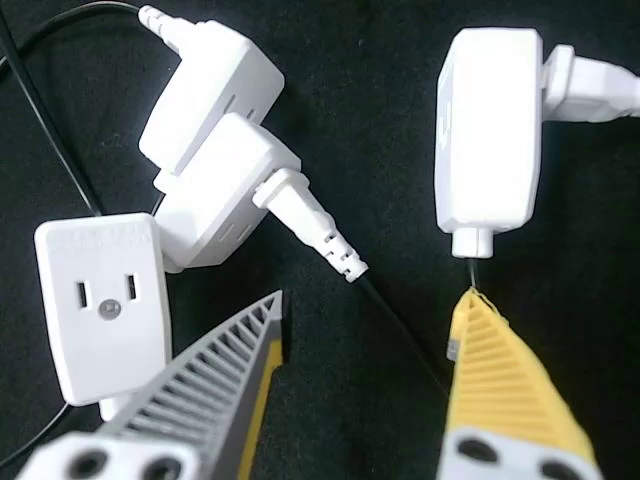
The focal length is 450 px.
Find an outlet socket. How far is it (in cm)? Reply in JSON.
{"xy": [101, 300], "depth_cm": 12.0}
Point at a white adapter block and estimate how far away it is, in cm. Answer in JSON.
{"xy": [490, 130], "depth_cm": 10.6}
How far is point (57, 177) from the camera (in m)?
0.193
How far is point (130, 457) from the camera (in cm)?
7.1
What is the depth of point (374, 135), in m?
0.148
